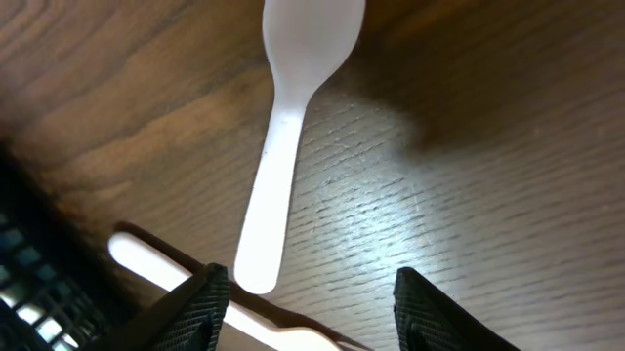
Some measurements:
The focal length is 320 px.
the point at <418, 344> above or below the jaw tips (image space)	below
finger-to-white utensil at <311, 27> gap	3.5in
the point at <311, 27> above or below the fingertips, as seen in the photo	above
